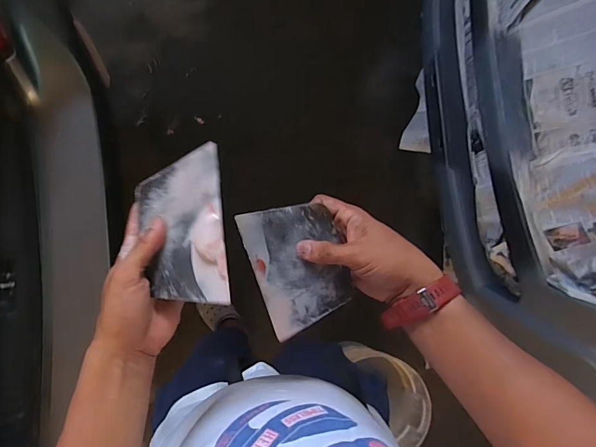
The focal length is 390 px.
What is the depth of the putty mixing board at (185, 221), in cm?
37.1
